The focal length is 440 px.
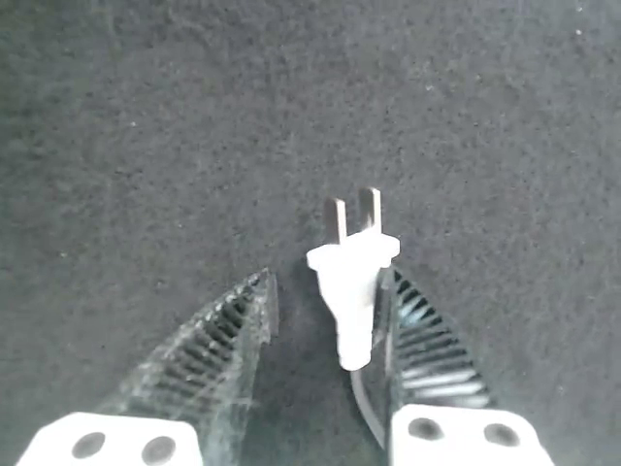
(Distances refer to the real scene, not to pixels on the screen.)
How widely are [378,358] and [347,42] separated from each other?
9.2 cm

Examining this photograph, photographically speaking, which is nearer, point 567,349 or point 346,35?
point 346,35

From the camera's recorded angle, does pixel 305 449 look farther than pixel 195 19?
Yes

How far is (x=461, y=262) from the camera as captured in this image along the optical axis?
0.138m

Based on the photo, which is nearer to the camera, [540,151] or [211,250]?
[211,250]

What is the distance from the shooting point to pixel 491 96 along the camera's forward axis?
0.427 feet

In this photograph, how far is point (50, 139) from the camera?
10.1 centimetres

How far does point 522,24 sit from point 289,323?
110mm

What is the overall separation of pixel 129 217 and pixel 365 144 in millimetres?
65

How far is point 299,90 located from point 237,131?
1.9 centimetres

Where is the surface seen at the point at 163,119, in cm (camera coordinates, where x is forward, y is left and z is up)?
(10.7, 3.4, 2.6)

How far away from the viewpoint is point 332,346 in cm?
13.1

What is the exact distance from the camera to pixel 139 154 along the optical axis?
0.107 metres

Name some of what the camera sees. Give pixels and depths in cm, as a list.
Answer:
- white two-prong plug (350, 276): 11.6 cm

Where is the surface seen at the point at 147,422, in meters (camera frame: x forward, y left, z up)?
(0.075, 0.027, -0.033)

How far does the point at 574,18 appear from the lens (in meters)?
0.134

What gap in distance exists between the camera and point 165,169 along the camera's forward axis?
0.357ft

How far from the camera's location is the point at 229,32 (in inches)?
4.22
